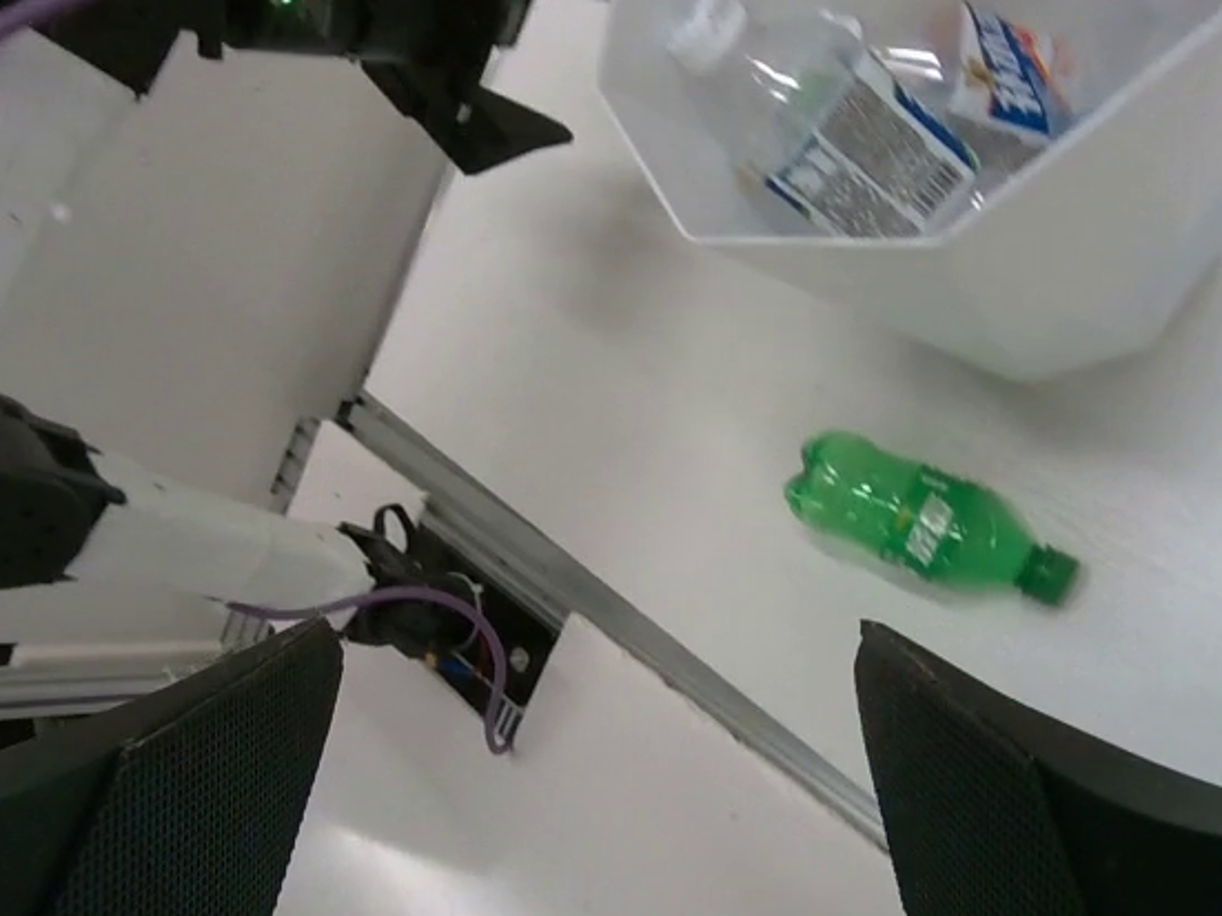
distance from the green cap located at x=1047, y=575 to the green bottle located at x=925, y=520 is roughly 7 cm
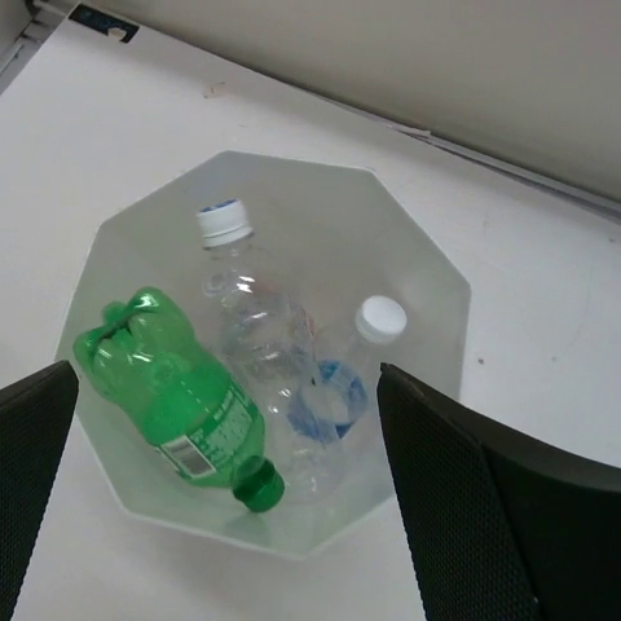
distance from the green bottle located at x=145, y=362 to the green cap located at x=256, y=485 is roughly 11 cm
